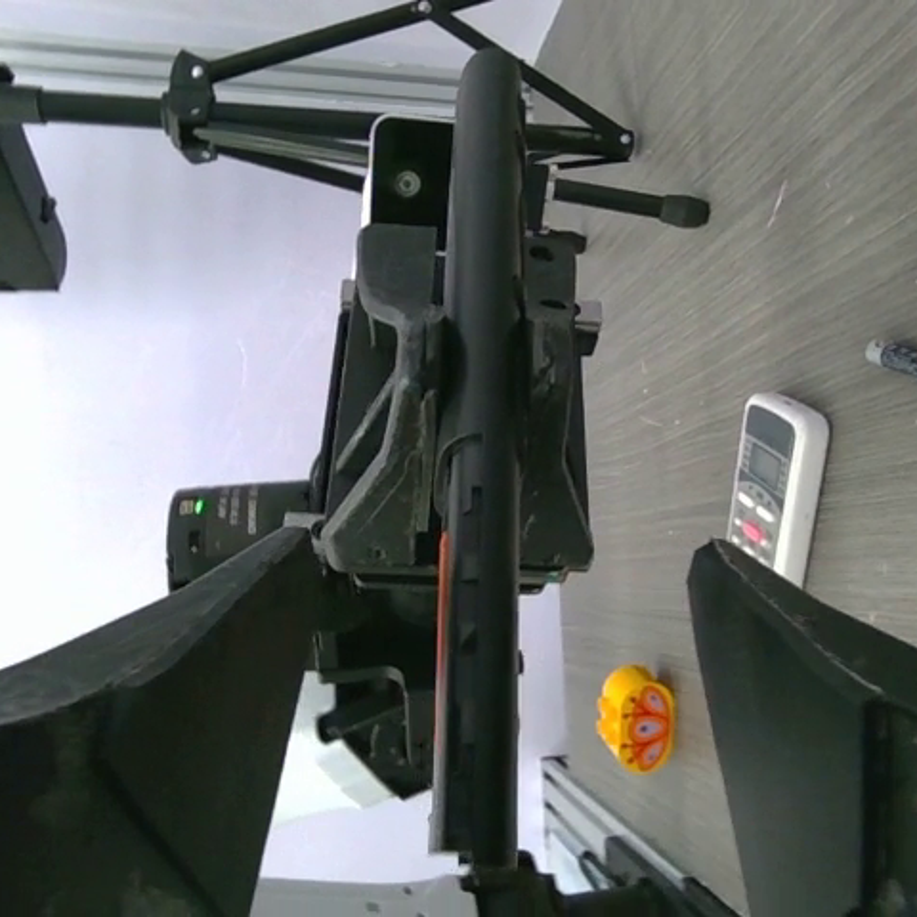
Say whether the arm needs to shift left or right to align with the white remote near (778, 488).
right
